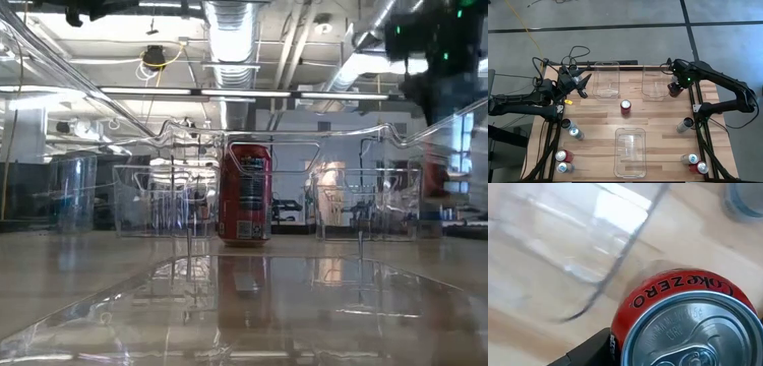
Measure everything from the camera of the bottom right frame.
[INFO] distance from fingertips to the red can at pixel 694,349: 27 mm
